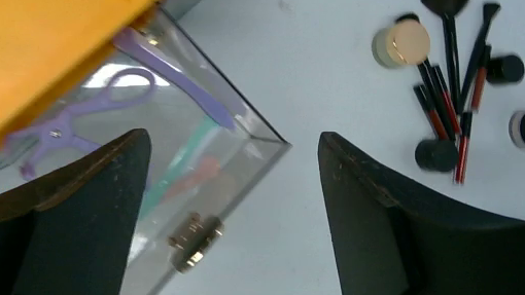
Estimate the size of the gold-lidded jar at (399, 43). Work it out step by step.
Actual size ≈ 7.0 cm
Opposite edges: (373, 48), (429, 38)
Apparent size = √((429 - 373)² + (48 - 38)²) = 57 px
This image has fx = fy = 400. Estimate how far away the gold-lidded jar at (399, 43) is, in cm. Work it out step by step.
Distance = focal length · actual size / apparent size = 400 · 7.0 / 57 = 49.1 cm
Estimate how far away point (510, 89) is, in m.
0.604
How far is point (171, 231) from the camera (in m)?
0.261
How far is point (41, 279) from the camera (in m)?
0.072
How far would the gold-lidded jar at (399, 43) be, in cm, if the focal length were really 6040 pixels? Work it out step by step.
Distance = focal length · actual size / apparent size = 6040 · 7.0 / 57 = 741.8 cm
